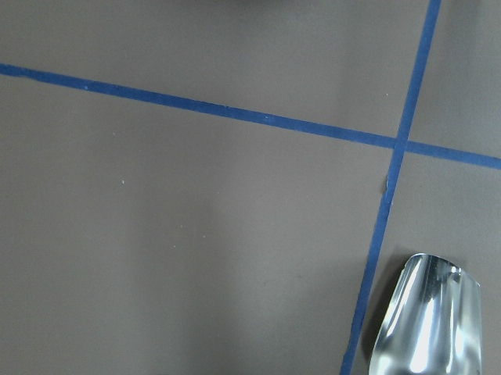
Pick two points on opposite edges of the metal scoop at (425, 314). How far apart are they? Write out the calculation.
Actual size ≈ 8.5 cm
Endpoints: (386, 314), (480, 314)
Size in pixels = 480 − 386 = 94 px
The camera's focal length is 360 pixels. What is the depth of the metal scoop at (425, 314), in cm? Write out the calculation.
Depth = focal length × actual size / size in pixels = 360 × 8.5 / 94 = 32.6 cm
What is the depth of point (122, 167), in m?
0.329
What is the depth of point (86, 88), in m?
0.323
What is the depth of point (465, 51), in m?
0.315
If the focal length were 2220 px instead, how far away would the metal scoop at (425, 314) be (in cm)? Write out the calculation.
Depth = focal length × actual size / size in pixels = 2220 × 8.5 / 94 = 200.7 cm
